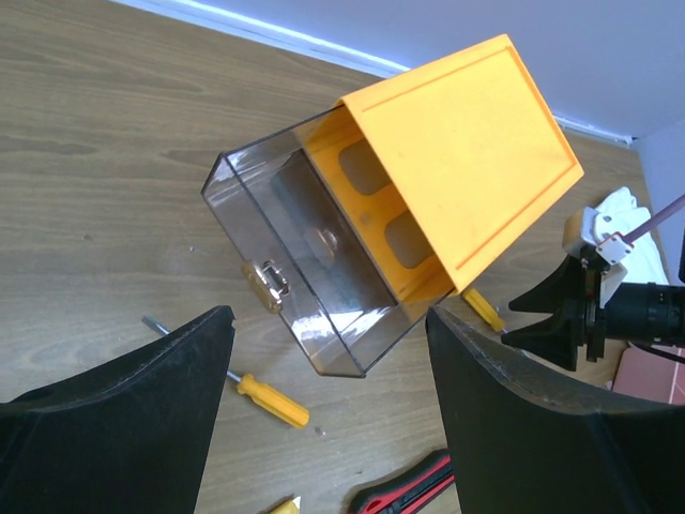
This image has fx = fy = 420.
[request] The point at (635,460) — depth? (Unit: inches) Tell me briefly.
[reply] 1.9 in or so.
[request] The point at (569,265) vs the point at (590,223): is the first one farther from the camera?
[reply] yes
[request] How far apart, point to point, are the point at (558,271) and the point at (602,302)? (Unit: inches) Tell me briefly.
[reply] The distance is about 2.7 in.
[request] Depth estimate for the point at (602,302), please. (Unit: inches) Tell me briefly.
[reply] Somewhere near 14.8 in.
[request] Nearer to camera: the point at (444,154), or the point at (558,271)? Tell me briefly.
[reply] The point at (444,154).
[request] Estimate, in the real 3D scene, the distance from the point at (569,265) to the point at (635,460). (Unit: inches) Tell me briefly.
[reply] Close to 16.5 in.
